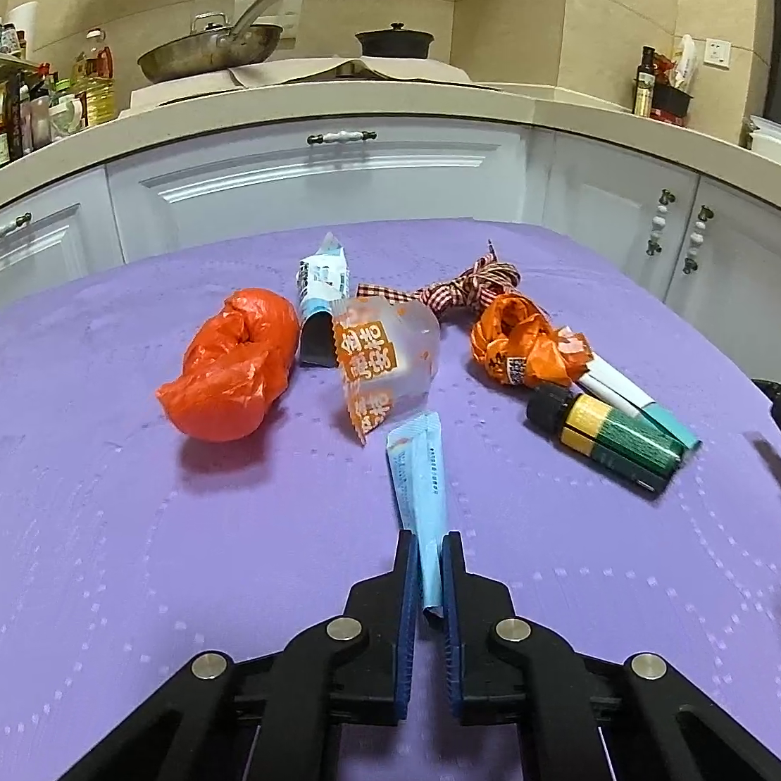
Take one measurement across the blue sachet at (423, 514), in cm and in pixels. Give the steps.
Physical size ≈ 1.6 cm
Opposite edges: (398, 516), (446, 513)
Apparent size = √((446 - 398)² + (516 - 513)²) = 48 px
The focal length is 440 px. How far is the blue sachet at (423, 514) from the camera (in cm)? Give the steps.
Distance from the camera = focal length · physical size / apparent size = 440 · 1.6 / 48 = 14.7 cm
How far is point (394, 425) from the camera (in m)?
0.189
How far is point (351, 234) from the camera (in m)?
0.379
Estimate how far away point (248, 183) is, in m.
0.576
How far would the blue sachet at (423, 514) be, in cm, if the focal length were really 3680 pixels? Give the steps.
Distance from the camera = focal length · physical size / apparent size = 3680 · 1.6 / 48 = 122.7 cm
